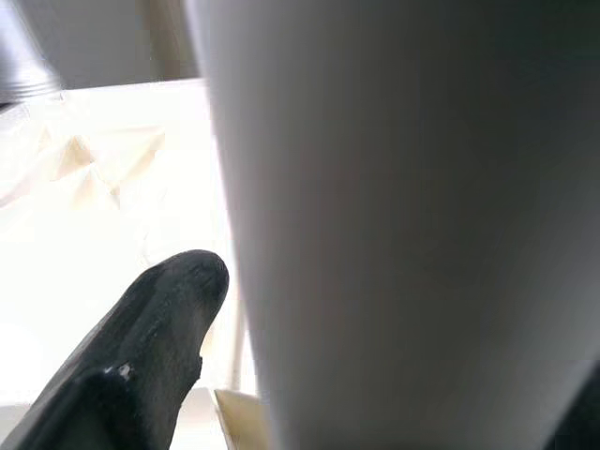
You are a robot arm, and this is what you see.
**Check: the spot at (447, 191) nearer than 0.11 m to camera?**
yes

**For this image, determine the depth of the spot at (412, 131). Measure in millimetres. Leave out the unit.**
57

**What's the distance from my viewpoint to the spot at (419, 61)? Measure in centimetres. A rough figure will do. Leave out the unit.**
5

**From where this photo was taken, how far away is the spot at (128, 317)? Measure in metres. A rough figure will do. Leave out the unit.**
0.06

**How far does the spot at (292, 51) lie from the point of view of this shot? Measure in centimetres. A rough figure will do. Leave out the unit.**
7

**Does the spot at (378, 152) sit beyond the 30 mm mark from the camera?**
yes

